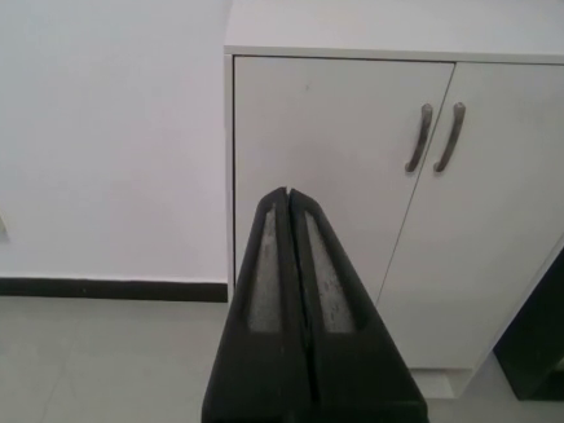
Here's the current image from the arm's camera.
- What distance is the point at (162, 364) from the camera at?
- 109.1cm
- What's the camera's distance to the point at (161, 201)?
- 101.4cm
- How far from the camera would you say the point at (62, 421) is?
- 96.5cm
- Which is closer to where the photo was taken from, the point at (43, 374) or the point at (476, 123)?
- The point at (476, 123)
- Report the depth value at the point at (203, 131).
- 90.6cm
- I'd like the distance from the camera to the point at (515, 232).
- 72.2cm
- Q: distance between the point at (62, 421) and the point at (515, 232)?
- 105.4cm
